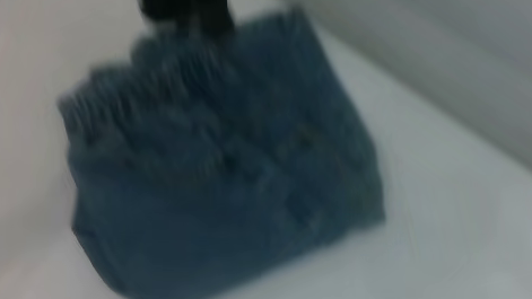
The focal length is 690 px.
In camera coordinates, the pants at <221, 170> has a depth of 65 centimetres.
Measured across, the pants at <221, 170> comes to 29 centimetres.
